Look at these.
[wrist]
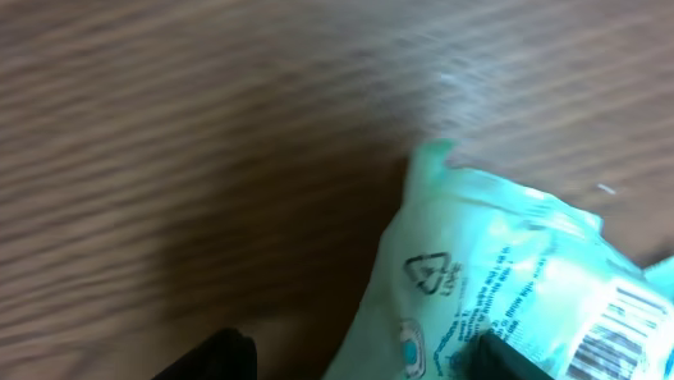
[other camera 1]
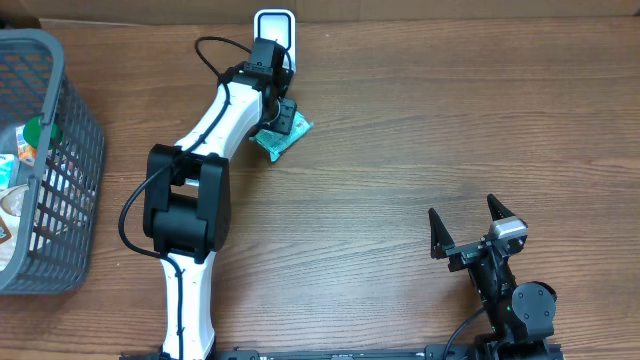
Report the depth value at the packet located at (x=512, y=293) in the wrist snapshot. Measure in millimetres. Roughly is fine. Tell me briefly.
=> 84 millimetres or so.
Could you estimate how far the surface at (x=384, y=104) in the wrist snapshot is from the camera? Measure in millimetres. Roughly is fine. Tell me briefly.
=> Maybe 107 millimetres.
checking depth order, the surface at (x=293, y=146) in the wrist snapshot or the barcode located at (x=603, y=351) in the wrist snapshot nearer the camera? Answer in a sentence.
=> It looks like the barcode located at (x=603, y=351) in the wrist snapshot is nearer.
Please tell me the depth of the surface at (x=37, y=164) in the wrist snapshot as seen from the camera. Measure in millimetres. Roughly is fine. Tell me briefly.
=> Close to 118 millimetres.
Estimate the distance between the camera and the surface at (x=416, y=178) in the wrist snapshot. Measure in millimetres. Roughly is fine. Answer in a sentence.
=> Its depth is about 98 millimetres.
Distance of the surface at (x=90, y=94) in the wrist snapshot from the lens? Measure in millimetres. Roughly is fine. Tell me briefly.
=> About 115 millimetres.
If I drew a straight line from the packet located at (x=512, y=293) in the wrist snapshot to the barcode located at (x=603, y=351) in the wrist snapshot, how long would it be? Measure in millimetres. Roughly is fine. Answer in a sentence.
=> They're about 24 millimetres apart.
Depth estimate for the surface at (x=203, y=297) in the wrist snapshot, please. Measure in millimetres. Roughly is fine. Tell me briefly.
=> 116 millimetres from the camera.
